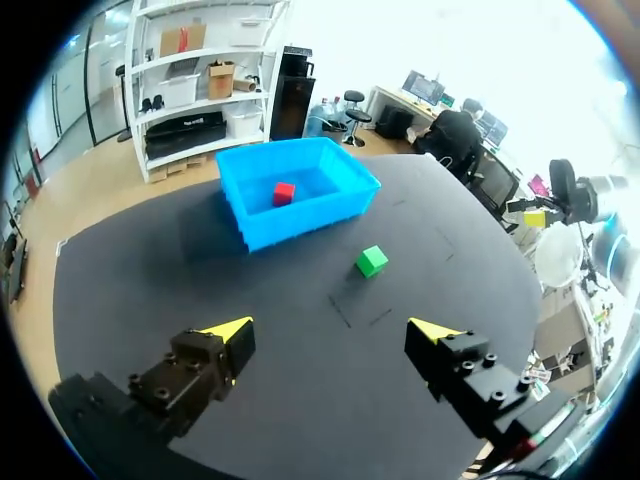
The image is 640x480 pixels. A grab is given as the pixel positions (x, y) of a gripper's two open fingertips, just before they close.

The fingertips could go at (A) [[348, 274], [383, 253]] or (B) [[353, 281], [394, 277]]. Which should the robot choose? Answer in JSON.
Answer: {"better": "A", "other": "slips"}

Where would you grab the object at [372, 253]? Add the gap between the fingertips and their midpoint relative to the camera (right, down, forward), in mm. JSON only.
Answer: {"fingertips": [[357, 249], [382, 281]], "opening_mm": 62, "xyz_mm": [59, 30, 306]}

